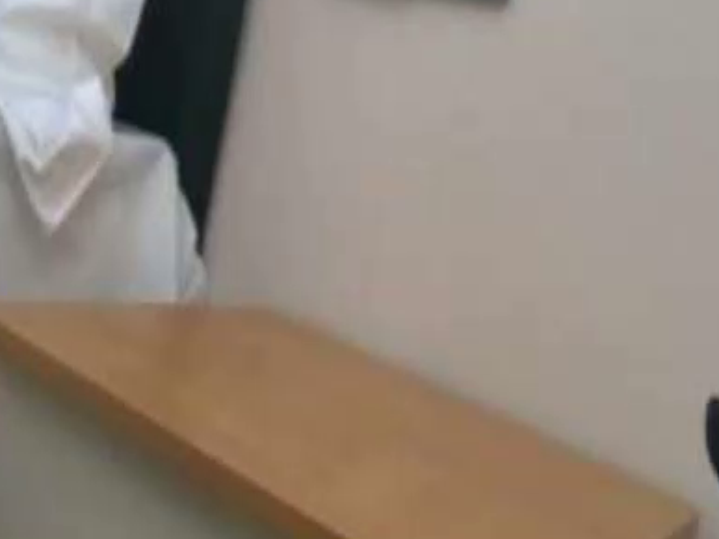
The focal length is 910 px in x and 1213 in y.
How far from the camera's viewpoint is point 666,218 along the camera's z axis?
2.215 ft

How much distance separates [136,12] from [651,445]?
490 millimetres

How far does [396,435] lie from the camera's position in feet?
1.912

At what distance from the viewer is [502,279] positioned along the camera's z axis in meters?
0.736

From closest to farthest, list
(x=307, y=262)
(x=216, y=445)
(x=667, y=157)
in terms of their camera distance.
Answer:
1. (x=216, y=445)
2. (x=667, y=157)
3. (x=307, y=262)

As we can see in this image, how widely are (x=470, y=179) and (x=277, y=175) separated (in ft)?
0.633

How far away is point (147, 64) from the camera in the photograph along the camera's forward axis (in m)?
0.837

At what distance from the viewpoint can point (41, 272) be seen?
68.8 cm

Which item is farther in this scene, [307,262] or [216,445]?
[307,262]

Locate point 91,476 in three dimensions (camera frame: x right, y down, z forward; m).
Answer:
(-0.153, 0.089, 0.502)

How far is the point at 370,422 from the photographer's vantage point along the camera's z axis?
591 mm

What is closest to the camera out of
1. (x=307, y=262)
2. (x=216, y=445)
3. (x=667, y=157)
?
(x=216, y=445)

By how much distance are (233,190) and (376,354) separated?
0.645 feet

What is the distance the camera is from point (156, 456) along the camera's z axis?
473 mm

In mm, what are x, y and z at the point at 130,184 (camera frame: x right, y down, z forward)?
(-201, -55, 787)

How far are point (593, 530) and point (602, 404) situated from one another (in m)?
0.169

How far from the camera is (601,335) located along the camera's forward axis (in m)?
0.695

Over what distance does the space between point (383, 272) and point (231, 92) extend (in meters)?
0.214

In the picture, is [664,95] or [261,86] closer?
[664,95]

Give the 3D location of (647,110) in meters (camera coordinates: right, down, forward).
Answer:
(0.204, -0.084, 0.684)

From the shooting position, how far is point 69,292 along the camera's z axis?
2.340 feet

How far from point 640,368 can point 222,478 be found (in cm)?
36.3
